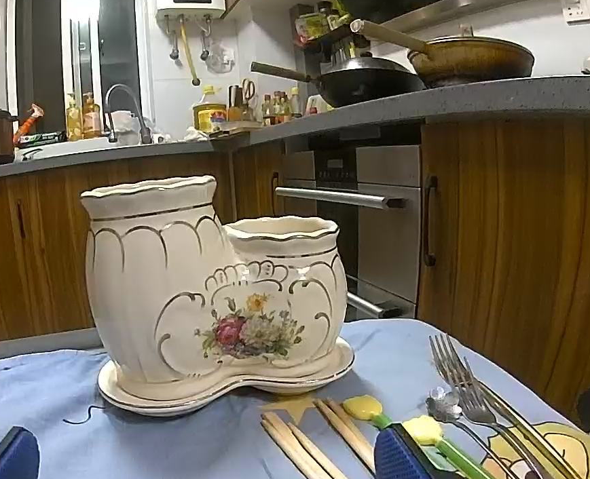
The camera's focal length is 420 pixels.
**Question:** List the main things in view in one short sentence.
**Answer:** In view are a floral ceramic holder, chopsticks, forks, utensils with yellow and green handles, a blue tablecloth, two pans, a faucet, bottles and wooden cabinets.

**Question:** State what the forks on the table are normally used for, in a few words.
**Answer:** Picking up and eating food.

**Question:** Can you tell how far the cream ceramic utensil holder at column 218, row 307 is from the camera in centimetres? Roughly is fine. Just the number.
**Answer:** 24

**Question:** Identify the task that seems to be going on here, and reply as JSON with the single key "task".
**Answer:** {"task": "putting the utensils into the ceramic holder"}

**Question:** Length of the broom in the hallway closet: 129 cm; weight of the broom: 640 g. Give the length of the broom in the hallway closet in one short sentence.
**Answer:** The broom in the hallway closet is 129 cm long.

